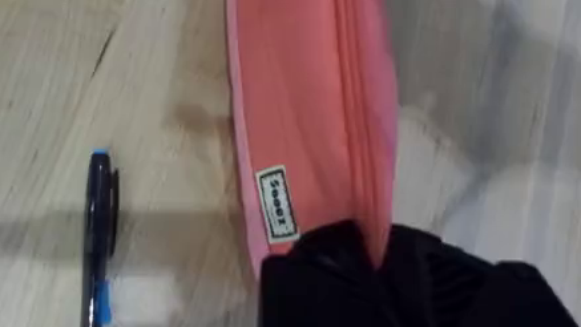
Operator: How long would a straight line from the bag located at (314, 103) to the spot at (169, 157) be? Tell me briefly.
Robot: Around 106 mm.
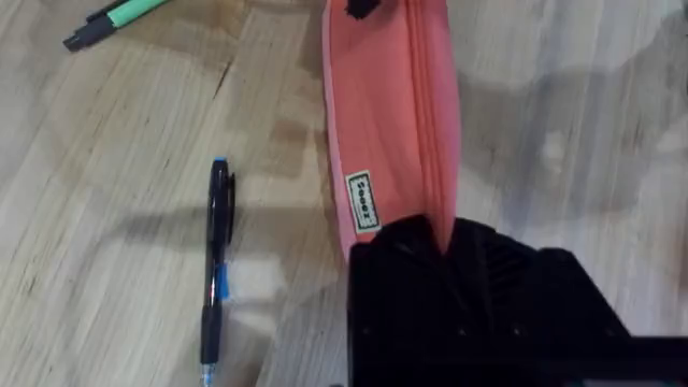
Operator: How long would a straight line from the bag located at (389, 118) to the green pen located at (118, 16) be? Tell me briefly.
Robot: Around 199 mm.
